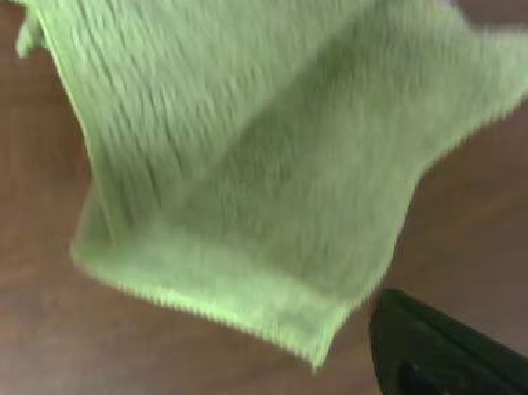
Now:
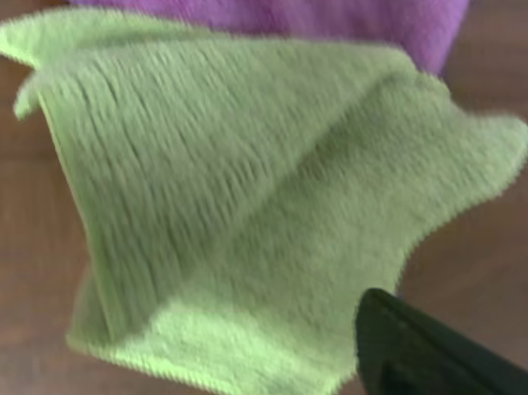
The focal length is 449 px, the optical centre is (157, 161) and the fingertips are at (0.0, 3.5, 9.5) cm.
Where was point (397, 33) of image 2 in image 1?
out of view
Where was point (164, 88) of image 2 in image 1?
[162, 3]
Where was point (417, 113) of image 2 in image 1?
[424, 27]
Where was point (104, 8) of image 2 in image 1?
out of view
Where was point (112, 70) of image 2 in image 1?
out of view
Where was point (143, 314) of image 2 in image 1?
[143, 215]
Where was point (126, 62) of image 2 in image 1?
out of view
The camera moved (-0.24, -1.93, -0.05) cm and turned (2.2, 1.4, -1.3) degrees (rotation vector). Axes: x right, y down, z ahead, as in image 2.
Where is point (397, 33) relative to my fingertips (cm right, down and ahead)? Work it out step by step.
Same point in image 1: out of view, so can't triangulate
Estimated depth ≈ 18.1 cm
Right of the camera = (x − centre x) × depth ÷ focal length = (397 − 157) × 18.1 ÷ 449 = 9.7 cm
Down from the camera = (y − centre y) × depth ÷ focal length = (33 − 161) × 18.1 ÷ 449 = -5.2 cm
From the fingertips = (right, down, depth) − fingertips = (9.7, -5.2, 18.1) − (0.0, 3.5, 9.5) = (9.7, -8.7, 8.6) cm
Is that point where the fingertips would close? no
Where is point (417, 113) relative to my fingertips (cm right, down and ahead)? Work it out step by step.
Same point in image 1: (424, 27)
Lens distortion: small
Corrected for the turn = (424, 27) rotated by (-2.2, -1.4, 1.3) degrees = (409, 53)
Parallax in y = 53 − 113 = -60 px
Pixels from centre = 53 − 161 = -108 px
Depth = (focal length × move down − pixels from centre × move ahead) ÷ parallax = (449 × (-1.93) − (-108) × (-0.05)) ÷ (-60) = (-866.57 − 5.4) ÷ (-60) = -871.97 ÷ (-60) = 14.5 cm
Right of the camera = (x − centre x) × depth ÷ focal length = (417 − 157) × 14.5 ÷ 449 = 8.4 cm
Down from the camera = (y − centre y) × depth ÷ focal length = (113 − 161) × 14.5 ÷ 449 = -1.6 cm
From the fingertips = (right, down, depth) − fingertips = (8.4, -1.6, 14.5) − (0.0, 3.5, 9.5) = (8.4, -5.1, 5.0) cm
Is that point where the fingertips would close? no
